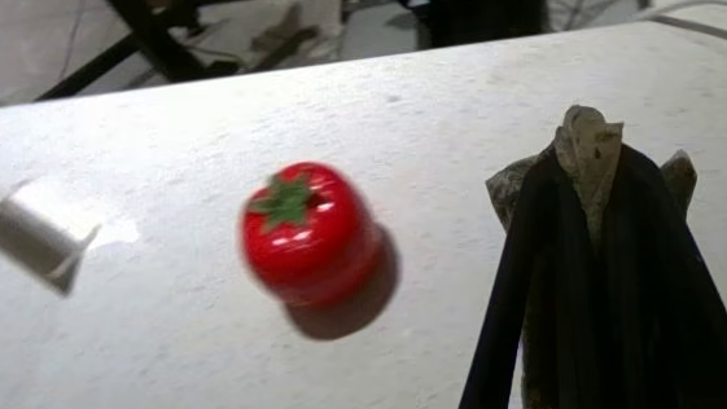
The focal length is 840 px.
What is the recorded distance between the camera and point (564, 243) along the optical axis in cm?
10.7

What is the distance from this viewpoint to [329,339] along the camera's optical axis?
0.484m

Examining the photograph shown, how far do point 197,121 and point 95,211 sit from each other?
0.311 feet

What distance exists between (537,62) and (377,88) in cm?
11.3

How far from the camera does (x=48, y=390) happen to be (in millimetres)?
556

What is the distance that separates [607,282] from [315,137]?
488 millimetres

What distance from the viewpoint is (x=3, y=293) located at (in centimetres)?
62.5

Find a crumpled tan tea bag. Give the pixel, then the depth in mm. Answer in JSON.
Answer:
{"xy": [585, 145], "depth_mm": 116}

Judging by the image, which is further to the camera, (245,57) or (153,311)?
(245,57)

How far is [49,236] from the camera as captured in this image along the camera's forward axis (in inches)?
25.04

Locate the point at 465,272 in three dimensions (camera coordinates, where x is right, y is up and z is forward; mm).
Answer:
(59, -39, 467)

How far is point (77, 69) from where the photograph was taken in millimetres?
2259

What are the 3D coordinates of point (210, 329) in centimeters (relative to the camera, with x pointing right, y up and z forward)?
(-8.9, -7.6, 52.9)

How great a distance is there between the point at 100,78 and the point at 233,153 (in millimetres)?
1608

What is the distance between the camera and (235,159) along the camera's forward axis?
0.603 metres

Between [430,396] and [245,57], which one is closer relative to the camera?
[430,396]

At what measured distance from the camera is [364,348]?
0.470 m

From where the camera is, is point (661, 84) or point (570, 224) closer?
point (570, 224)
